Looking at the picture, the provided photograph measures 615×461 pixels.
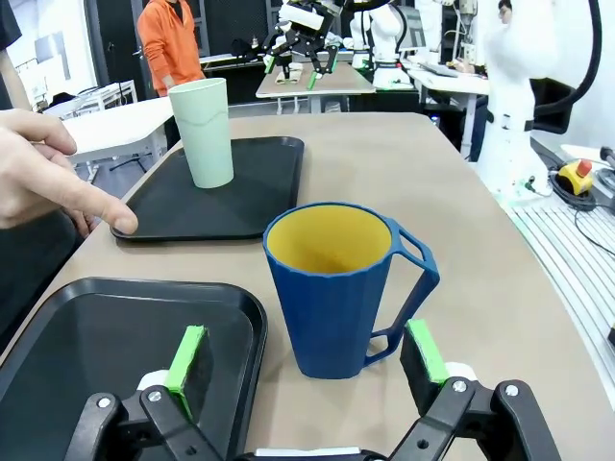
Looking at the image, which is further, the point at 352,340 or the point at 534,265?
the point at 534,265

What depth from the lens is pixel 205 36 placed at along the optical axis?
12.505 ft

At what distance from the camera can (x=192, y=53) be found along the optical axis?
1.845 meters

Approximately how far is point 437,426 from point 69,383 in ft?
0.970

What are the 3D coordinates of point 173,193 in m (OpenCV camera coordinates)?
(-0.207, -0.066, 0.511)

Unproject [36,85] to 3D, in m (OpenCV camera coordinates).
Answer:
(-3.226, -1.794, 2.964)

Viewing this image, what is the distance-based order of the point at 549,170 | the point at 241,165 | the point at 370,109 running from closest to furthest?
the point at 241,165, the point at 549,170, the point at 370,109

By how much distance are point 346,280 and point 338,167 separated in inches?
16.03

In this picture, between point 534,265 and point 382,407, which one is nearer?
point 382,407

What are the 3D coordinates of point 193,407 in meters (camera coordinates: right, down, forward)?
(-0.038, 0.058, 0.104)

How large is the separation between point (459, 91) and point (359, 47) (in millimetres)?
1053

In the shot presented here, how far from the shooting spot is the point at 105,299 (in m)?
0.322

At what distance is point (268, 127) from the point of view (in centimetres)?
76.8

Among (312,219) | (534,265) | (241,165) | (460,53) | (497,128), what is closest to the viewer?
(312,219)

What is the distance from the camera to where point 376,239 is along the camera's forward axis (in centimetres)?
22.5

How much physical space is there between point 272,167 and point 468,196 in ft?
1.021

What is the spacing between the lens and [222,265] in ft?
1.205

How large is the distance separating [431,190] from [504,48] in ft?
1.260

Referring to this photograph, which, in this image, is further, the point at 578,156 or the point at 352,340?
the point at 578,156

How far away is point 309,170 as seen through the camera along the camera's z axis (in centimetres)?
55.5

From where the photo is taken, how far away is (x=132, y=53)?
12.181 ft

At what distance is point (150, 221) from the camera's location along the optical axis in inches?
17.54

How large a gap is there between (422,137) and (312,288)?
1.933 ft
